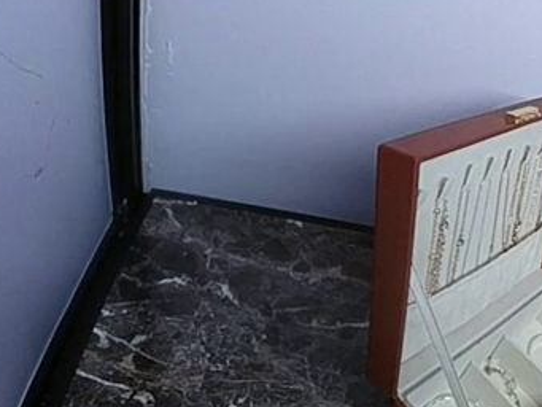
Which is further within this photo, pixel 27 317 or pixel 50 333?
pixel 50 333

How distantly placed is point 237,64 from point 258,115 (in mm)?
57

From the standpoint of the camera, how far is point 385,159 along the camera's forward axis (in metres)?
0.289

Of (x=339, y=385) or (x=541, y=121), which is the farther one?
(x=339, y=385)

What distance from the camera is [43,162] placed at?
1.354 feet

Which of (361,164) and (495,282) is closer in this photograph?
(495,282)

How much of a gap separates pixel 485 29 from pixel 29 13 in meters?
0.379

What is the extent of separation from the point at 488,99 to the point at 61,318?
458 mm

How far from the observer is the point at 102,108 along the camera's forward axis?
0.518 meters

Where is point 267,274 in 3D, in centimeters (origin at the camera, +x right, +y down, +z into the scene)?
(-0.3, 6.6, 50.5)

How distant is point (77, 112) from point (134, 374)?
0.759ft

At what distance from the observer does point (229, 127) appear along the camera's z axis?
55.7 cm

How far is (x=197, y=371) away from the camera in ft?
1.350

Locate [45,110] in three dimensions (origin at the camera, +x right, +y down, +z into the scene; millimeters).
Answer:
(-176, -75, 401)

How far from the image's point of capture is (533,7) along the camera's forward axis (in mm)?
433

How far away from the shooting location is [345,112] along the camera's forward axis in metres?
0.528

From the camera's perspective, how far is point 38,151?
0.402 meters

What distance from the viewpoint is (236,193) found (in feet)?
1.974

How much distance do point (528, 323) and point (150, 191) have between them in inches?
16.56

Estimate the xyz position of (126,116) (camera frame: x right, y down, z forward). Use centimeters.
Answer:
(-14.6, -8.9, 53.8)

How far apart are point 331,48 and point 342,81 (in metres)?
0.035

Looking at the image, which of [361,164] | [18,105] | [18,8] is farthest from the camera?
[361,164]

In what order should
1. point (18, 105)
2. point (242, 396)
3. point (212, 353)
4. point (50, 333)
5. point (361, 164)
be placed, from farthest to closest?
point (361, 164)
point (50, 333)
point (212, 353)
point (242, 396)
point (18, 105)
